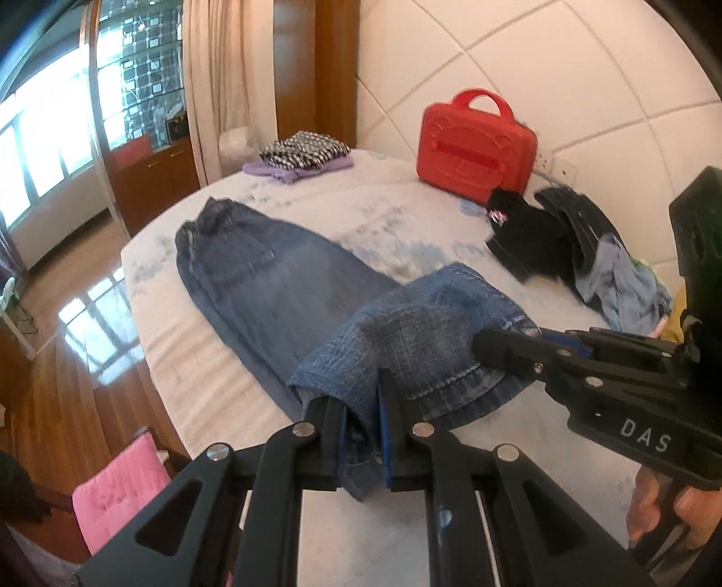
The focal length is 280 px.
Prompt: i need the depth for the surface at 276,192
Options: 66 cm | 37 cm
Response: 66 cm

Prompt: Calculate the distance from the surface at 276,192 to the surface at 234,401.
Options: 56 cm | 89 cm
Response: 56 cm

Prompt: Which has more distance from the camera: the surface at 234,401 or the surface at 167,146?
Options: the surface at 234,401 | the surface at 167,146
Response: the surface at 167,146

